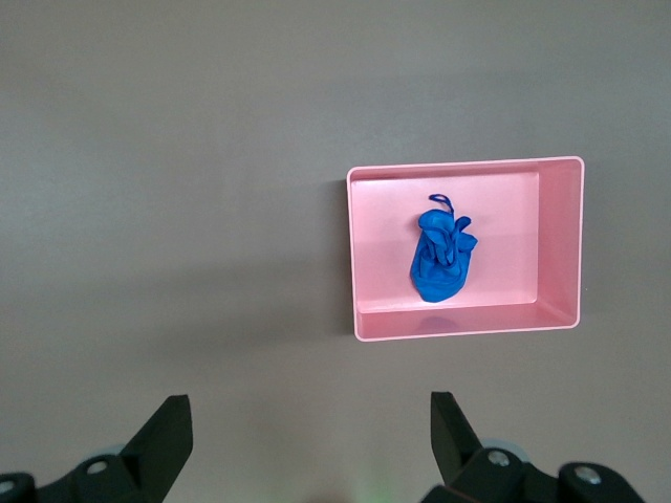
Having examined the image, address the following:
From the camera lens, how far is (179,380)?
26.55 inches

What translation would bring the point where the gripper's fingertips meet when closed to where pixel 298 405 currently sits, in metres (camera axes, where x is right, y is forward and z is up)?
(-0.056, 0.520, -0.197)

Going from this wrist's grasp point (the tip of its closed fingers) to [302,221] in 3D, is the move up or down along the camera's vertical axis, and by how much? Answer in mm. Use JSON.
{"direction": "up", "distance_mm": 109}

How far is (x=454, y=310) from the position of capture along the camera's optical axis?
0.656 m

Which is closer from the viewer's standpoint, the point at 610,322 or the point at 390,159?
the point at 390,159

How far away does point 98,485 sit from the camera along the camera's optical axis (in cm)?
9.6

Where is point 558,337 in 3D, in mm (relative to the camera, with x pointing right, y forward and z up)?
(369, 675, -142)

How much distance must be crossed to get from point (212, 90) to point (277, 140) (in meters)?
0.122

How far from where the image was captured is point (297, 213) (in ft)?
2.091

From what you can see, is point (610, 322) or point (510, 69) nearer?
point (510, 69)

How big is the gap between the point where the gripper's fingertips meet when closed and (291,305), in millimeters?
500

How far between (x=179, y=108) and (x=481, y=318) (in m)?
0.561

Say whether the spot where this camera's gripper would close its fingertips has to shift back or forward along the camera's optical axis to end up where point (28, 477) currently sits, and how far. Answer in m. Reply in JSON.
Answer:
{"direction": "back", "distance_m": 0.062}

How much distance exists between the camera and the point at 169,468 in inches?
5.15

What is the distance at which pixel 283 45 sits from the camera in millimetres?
601

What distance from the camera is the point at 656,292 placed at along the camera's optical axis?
0.665m

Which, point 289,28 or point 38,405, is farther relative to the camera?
point 38,405

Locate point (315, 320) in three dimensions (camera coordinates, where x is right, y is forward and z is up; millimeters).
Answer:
(-38, 663, -109)

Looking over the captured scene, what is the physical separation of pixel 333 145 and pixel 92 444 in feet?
2.128

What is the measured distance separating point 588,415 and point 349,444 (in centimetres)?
41.7

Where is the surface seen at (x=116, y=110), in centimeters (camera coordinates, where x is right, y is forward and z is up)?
(-33.6, 61.0, 21.7)

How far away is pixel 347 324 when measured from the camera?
665 mm

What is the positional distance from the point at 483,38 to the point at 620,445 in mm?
724

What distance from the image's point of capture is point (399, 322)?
62.4 cm

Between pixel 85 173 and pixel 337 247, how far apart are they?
407 millimetres
